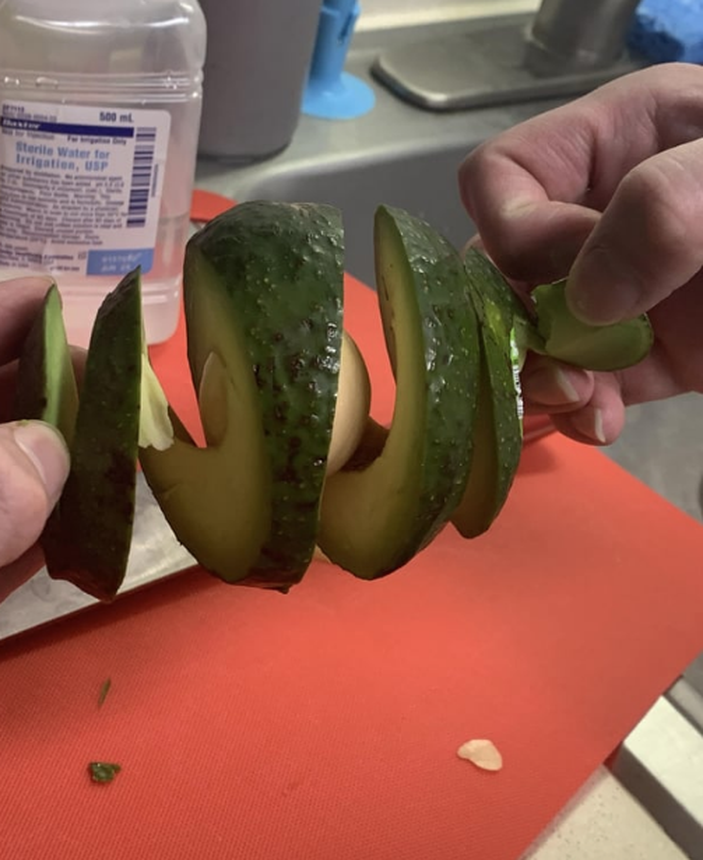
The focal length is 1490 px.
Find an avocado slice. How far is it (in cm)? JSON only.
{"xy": [257, 392], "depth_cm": 27.9}
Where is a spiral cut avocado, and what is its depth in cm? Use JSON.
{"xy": [296, 403], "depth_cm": 27.7}
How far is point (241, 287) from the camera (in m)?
0.284
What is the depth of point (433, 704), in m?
0.392
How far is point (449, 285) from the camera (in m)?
0.295
